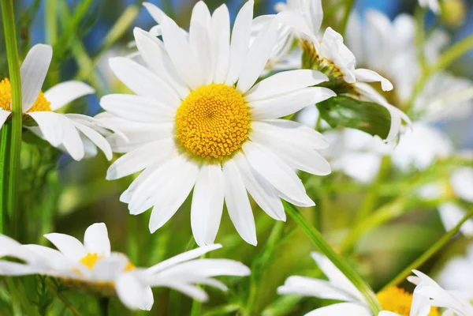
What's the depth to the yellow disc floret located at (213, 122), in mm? About 182 millimetres.
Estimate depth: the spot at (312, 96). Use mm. About 171 millimetres.
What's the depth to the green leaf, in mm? About 187 millimetres.
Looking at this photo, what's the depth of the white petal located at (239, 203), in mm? About 176 millimetres.
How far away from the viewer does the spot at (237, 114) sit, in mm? About 182 millimetres.
